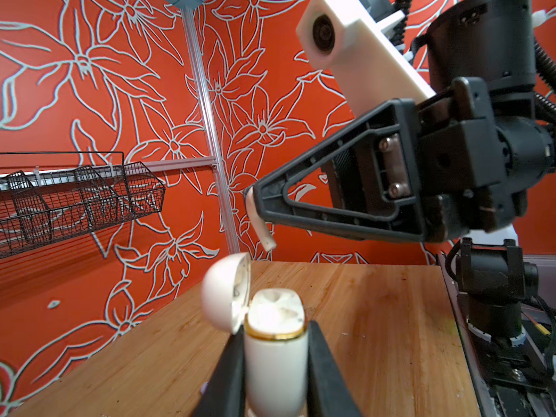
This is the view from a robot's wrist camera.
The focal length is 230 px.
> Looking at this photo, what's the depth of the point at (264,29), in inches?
~30.1 inches
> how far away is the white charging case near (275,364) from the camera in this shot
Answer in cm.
~7.0 centimeters
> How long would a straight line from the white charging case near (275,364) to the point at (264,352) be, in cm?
~0.4 centimeters
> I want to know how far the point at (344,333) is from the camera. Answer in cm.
~45.7 centimeters
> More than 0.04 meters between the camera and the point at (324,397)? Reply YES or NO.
YES
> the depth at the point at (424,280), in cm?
~57.2 centimeters
